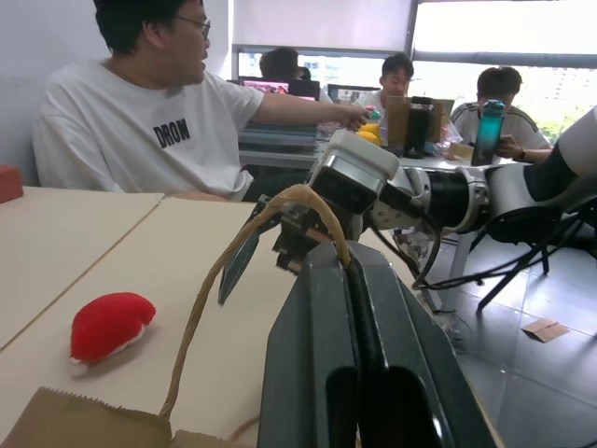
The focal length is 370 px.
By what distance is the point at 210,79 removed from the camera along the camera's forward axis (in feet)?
3.190

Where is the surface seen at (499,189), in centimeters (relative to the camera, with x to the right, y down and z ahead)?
(19.0, -3.5, 34.3)

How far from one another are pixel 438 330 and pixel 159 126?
91.8 centimetres

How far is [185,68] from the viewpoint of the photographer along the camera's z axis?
853mm

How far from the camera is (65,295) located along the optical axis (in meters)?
0.398

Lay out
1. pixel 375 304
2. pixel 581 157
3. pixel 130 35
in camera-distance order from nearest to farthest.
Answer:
pixel 375 304 < pixel 581 157 < pixel 130 35

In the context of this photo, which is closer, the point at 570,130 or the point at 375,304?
the point at 375,304

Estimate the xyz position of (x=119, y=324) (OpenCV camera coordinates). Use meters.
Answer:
(-0.159, 0.088, 0.329)

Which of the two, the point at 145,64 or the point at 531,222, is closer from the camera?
the point at 531,222

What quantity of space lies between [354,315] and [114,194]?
30.98 inches

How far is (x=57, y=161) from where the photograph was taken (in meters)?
0.788

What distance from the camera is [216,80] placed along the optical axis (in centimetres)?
99.4

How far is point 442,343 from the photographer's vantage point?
6.3 centimetres

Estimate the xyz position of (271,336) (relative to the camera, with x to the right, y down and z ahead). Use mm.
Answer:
(-5, 21, 69)

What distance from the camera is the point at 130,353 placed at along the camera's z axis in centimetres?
32.6

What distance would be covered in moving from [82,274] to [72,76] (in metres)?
0.562

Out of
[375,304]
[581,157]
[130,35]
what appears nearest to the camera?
[375,304]

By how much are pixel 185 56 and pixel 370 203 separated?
0.774m

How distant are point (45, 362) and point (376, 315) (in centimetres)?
34.6

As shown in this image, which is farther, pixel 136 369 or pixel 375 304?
pixel 136 369

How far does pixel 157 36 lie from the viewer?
79.2 cm

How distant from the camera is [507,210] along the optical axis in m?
0.330

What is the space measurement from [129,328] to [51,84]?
699mm
